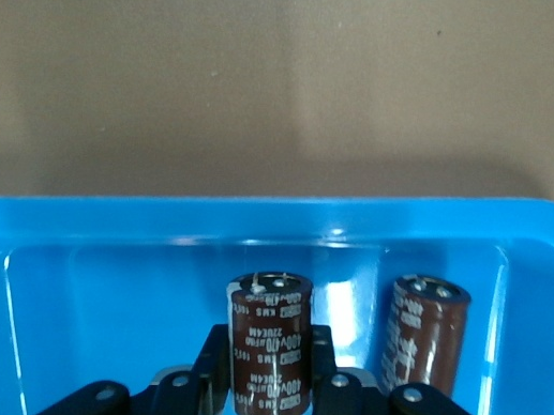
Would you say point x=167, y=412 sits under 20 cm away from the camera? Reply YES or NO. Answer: YES
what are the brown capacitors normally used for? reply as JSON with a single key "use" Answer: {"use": "storing electrical charge in circuits"}
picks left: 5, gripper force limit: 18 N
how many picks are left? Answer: There are 5 picks left.
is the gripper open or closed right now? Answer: The gripper is closed around one of the brown cylinders.
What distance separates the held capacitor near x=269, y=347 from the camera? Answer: 13.4 cm
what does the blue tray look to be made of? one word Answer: Plastic
